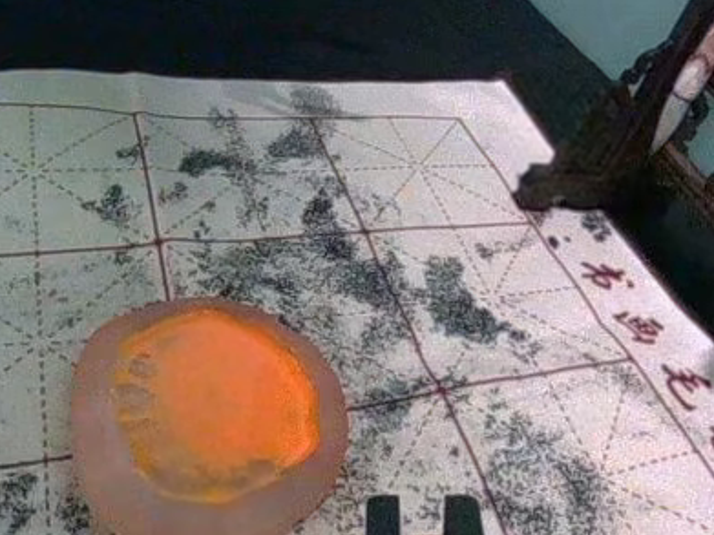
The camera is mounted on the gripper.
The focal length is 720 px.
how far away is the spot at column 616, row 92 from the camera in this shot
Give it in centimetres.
36.0 cm.
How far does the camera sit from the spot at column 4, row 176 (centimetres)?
It's about 33.3 cm away.
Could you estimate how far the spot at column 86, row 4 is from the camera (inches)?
It's roughly 18.1 in from the lens.
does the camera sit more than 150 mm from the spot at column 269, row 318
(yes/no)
yes
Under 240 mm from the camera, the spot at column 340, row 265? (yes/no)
no
